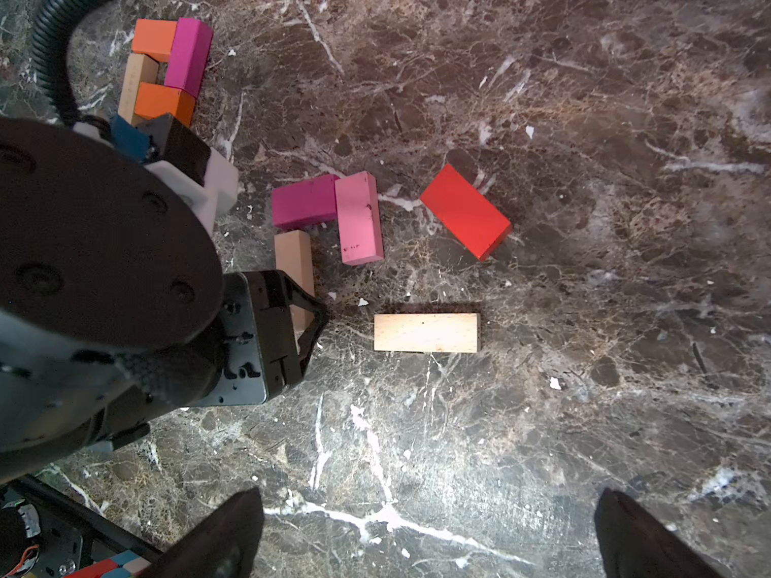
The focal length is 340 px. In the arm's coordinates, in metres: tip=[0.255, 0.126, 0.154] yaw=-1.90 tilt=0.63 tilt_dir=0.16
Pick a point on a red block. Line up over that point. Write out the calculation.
Red block: at (465, 210)
Where the gripper would land: (496, 411)
Error right in the image ≈ -0.016 m
Error up in the image ≈ 0.125 m
Image right, in the arm's axes = (cos(yaw), sin(yaw)) = (cos(-1.90), sin(-1.90)) = (-0.323, -0.946)
Image up, in the arm's axes = (-sin(yaw), cos(yaw)) = (0.946, -0.323)
Move = error right × image right + error up × image up = -0.016 × (-0.323, -0.946) + 0.125 × (0.946, -0.323) = (0.123, -0.025) m
New position = tip + move = (0.255, 0.126) + (0.123, -0.025) = (0.378, 0.101) m
Length of the move = √(0.123² + (-0.025)²) = 0.126 m
Already lined up (within 0.02 m)? 0.126 ≥ 0.02, so no
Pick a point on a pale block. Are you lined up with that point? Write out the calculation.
Pale block: at (426, 332)
Where the gripper would land: (496, 411)
Error right in the image ≈ -0.045 m
Error up in the image ≈ 0.050 m
Image right, in the arm's axes = (cos(yaw), sin(yaw)) = (cos(-1.90), sin(-1.90)) = (-0.323, -0.946)
Image up, in the arm's axes = (-sin(yaw), cos(yaw)) = (0.946, -0.323)
Move = error right × image right + error up × image up = -0.045 × (-0.323, -0.946) + 0.050 × (0.946, -0.323) = (0.062, 0.026) m
New position = tip + move = (0.255, 0.126) + (0.062, 0.026) = (0.317, 0.152) m
Length of the move = √(0.062² + 0.026²) = 0.067 m
Lined up (within 0.02 m)? 0.067 ≥ 0.02, so no
